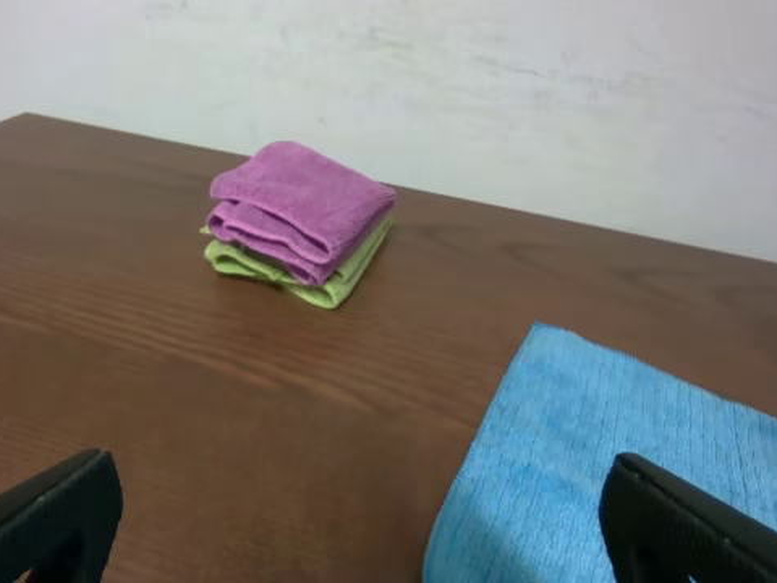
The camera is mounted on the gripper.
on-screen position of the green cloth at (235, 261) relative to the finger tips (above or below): above
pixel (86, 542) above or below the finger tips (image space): below
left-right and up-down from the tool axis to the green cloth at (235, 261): left by 0.096m and down by 0.089m
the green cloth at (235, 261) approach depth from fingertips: 0.312m
